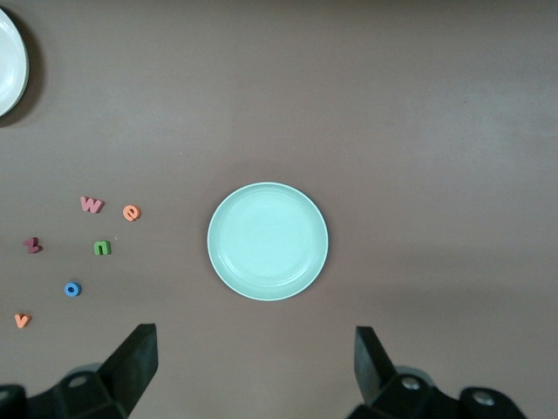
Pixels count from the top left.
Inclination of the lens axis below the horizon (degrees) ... 83
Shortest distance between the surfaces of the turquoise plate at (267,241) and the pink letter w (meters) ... 0.19
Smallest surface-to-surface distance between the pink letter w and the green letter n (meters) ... 0.05
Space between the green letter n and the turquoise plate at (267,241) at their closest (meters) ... 0.18
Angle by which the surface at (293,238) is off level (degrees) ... 1
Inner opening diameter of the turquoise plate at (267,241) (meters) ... 0.19
